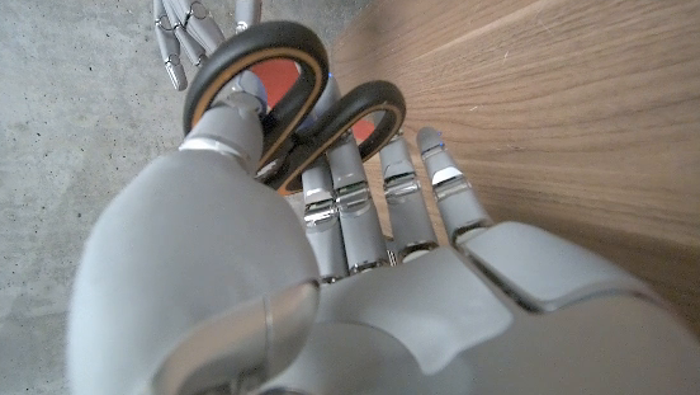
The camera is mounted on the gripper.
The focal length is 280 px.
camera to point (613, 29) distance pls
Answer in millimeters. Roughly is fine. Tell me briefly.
Looking through the camera, point (613, 29) is about 172 millimetres away.
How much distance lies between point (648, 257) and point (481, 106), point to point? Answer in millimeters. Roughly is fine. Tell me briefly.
Between point (648, 257) and point (481, 106), the distance is 146 millimetres.
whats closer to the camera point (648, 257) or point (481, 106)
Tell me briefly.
Between point (648, 257) and point (481, 106), the lens is nearest to point (648, 257).
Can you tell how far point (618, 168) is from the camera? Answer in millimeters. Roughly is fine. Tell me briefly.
Measured from the camera, point (618, 168) is 174 millimetres away.
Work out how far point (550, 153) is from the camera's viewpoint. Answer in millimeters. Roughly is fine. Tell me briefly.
From where the picture was taken, point (550, 153) is about 206 millimetres away.
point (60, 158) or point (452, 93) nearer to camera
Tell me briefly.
For point (60, 158) versus point (452, 93), closer to the camera is point (452, 93).
